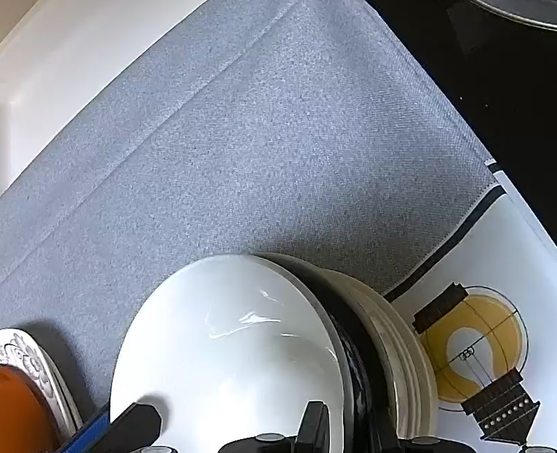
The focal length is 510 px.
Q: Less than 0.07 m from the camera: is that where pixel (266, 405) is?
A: No
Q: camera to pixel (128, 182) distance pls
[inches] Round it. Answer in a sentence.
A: Pixel (128, 182) lies at roughly 15 in from the camera.
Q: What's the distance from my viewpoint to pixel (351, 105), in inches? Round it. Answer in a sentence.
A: The distance from the camera to pixel (351, 105) is 11 in.
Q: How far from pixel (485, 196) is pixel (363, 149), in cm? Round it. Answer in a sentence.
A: Measured in 3D, the distance from pixel (363, 149) to pixel (485, 196) is 8 cm.
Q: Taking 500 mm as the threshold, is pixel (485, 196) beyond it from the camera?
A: No
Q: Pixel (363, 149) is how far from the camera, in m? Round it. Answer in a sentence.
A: The range from the camera to pixel (363, 149) is 0.28 m.
